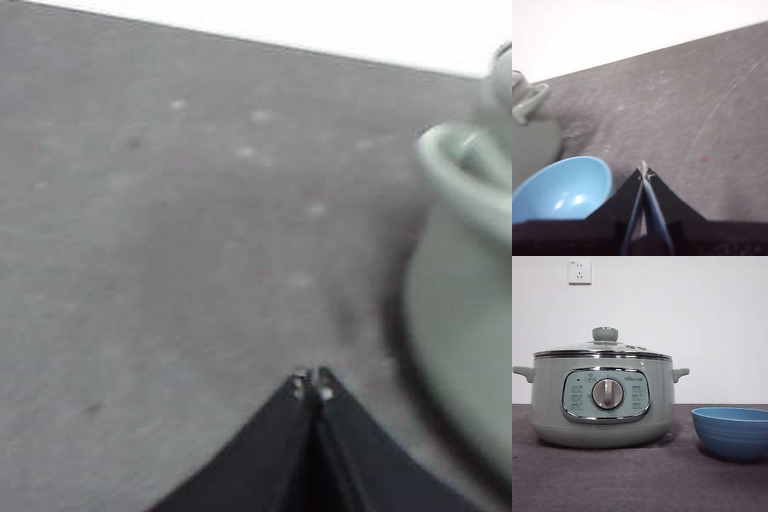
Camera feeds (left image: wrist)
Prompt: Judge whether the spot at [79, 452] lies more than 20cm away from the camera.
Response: Yes.

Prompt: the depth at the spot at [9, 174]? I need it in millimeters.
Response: 465mm.

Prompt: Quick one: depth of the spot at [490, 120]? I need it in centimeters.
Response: 29.7cm.

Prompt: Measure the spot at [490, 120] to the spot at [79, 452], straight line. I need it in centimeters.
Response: 20.0cm.

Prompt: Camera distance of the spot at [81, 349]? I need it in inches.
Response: 13.5in.

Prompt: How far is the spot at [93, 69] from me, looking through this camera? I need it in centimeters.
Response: 63.5cm.

